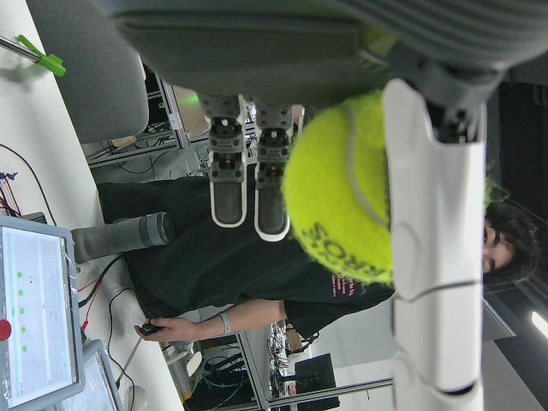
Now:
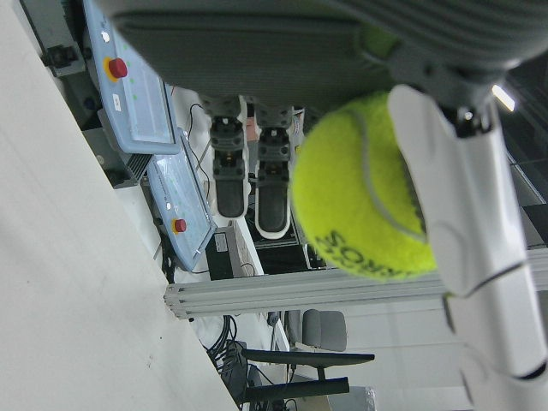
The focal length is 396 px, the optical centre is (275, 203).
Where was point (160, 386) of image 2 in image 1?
out of view
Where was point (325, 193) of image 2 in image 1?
moved
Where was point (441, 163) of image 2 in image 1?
moved
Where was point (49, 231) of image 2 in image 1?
out of view
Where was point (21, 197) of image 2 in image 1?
out of view
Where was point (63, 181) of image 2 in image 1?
out of view
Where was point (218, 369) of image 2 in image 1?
out of view
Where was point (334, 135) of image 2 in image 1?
moved
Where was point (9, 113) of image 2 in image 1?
out of view
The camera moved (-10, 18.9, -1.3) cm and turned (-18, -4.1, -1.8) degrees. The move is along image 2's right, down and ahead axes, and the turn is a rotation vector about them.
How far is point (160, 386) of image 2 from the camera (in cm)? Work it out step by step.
In image 1: out of view, so can't triangulate
Estimated depth: about 64.2 cm
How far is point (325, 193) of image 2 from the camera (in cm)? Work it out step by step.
In image 1: it moved, so can't triangulate
Estimated depth: about 14.4 cm
